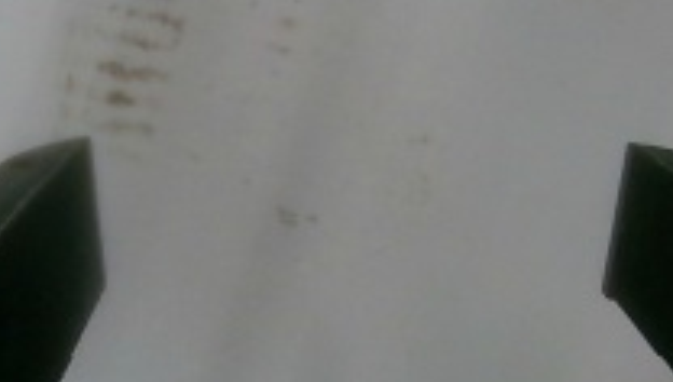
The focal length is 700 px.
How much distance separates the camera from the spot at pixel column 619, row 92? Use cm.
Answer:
27.0 centimeters
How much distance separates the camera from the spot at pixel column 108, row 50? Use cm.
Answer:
26.6 centimeters
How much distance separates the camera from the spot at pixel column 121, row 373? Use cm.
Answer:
27.6 centimeters
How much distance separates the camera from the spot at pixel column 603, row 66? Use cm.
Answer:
27.0 centimeters
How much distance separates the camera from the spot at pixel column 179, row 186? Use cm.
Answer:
27.0 centimeters
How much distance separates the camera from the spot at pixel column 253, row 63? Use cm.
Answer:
26.7 centimeters
